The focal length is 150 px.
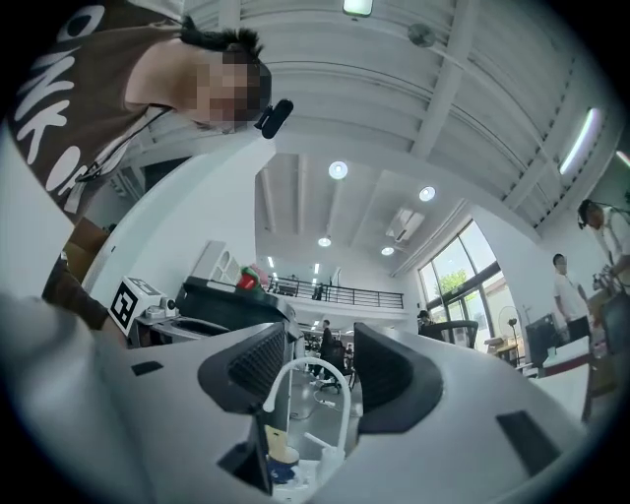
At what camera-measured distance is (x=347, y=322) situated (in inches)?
259.14

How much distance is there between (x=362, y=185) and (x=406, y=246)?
3.393 m

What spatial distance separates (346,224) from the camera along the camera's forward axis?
6757 millimetres

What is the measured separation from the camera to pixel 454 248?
421.8cm

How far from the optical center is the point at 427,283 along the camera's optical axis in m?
5.444

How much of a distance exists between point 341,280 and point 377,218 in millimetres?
3278

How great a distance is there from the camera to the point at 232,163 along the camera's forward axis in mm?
756

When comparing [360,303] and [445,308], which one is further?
[360,303]

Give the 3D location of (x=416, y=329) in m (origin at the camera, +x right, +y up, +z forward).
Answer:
(4.139, -3.197, 4.985)

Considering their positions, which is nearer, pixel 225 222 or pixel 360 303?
pixel 225 222

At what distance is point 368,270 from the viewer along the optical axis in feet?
23.755

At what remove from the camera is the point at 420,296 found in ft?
17.601

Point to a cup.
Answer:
(279, 465)

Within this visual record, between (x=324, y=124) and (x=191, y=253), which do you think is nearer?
(x=324, y=124)

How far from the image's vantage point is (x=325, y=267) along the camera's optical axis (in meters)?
7.629

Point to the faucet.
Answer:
(344, 415)

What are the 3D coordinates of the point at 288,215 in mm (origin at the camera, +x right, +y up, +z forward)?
(-1262, 1716, 6942)

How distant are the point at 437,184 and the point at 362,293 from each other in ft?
19.760

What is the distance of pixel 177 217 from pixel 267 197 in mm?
5216
